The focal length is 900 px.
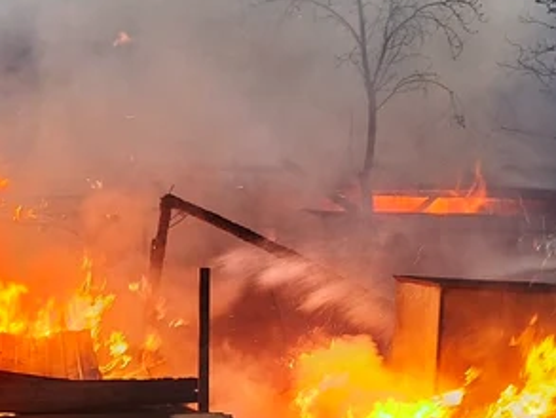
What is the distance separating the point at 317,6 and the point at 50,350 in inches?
300

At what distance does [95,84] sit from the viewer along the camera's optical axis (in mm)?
12627

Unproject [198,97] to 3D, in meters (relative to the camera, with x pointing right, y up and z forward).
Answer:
(-1.18, 1.63, 13.31)

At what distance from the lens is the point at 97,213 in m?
11.3

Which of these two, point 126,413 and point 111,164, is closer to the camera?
point 126,413

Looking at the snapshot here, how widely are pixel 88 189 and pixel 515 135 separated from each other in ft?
26.7

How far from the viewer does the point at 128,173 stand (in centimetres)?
1188

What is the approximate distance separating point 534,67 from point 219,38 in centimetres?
555

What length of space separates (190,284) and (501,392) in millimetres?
5699

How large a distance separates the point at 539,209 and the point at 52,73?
771 centimetres

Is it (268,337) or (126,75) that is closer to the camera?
(268,337)

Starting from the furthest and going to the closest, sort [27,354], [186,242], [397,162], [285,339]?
[397,162] → [186,242] → [285,339] → [27,354]

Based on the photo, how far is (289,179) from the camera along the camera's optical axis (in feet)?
42.6

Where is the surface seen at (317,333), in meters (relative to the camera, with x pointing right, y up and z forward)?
(0.43, -1.36, 9.86)

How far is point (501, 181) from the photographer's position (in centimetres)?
1482

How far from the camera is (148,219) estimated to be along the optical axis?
1157 cm

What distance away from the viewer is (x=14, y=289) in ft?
32.0

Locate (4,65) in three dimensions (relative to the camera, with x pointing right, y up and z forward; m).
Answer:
(-3.80, 1.99, 12.43)

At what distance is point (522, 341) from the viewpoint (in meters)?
6.51

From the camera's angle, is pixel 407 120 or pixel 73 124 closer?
pixel 73 124

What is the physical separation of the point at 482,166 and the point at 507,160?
716 millimetres

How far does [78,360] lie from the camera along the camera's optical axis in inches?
305

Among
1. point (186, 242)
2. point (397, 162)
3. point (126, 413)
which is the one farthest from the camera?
point (397, 162)
